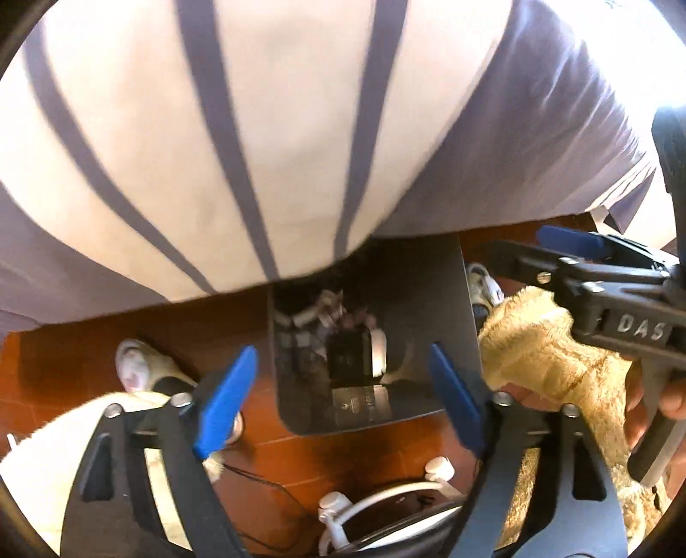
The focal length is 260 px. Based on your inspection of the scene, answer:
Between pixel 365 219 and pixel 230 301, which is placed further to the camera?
pixel 230 301

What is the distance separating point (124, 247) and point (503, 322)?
1.322 ft

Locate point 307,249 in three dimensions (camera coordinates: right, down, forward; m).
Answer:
(-0.024, -0.018, 0.172)

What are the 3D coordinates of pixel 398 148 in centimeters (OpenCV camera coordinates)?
(2.4, -5.7, 10.6)

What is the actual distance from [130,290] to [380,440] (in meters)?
0.424

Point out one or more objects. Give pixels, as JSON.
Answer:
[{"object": "dark rectangular trash bin", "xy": [433, 301]}]

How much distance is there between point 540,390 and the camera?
24.9 cm

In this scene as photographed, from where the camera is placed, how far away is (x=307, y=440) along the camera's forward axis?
1.219ft

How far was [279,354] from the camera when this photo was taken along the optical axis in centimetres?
19.8

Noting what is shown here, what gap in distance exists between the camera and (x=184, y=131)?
0.210 feet

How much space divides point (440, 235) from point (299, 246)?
0.582 ft

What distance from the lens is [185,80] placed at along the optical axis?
1.89 inches

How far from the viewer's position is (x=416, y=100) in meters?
0.080

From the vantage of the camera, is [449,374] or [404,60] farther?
[449,374]

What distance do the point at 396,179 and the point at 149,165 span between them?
114 mm

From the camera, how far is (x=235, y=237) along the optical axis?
5.26 inches

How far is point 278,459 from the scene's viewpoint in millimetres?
354

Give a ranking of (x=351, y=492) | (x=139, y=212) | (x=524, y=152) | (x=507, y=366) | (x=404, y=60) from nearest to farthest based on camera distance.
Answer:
1. (x=404, y=60)
2. (x=139, y=212)
3. (x=524, y=152)
4. (x=507, y=366)
5. (x=351, y=492)
